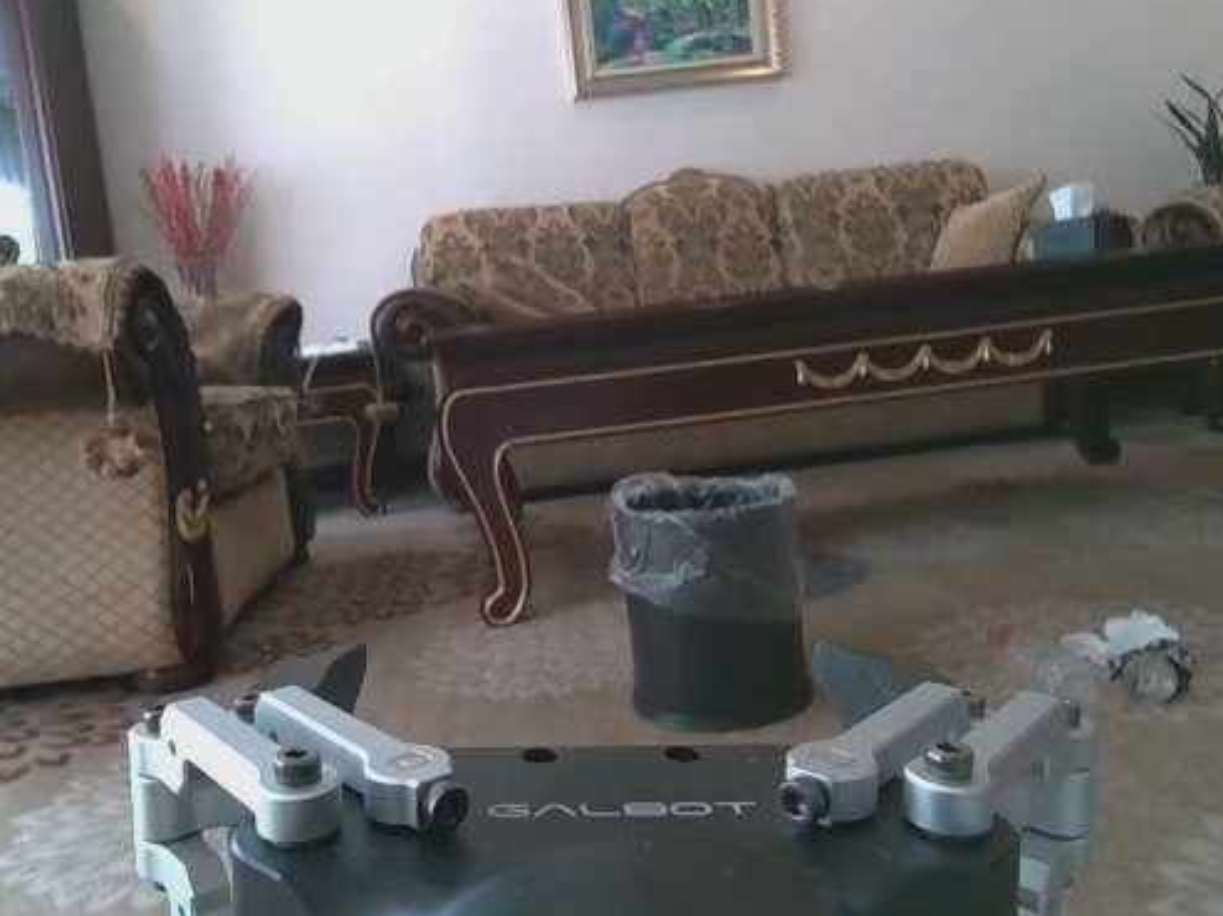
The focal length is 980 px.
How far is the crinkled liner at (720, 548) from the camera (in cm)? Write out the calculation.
True size: about 21.7 cm
Edges: (615, 546), (798, 550)
Size in pixels = sqrt((798 - 615)^2 + (550 - 546)^2) = 183 px
Depth = focal length * true size / size in pixels = 980 * 21.7 / 183 = 116.2 cm
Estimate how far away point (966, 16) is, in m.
3.703
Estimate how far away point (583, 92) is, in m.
3.666
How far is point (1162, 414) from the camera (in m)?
3.032
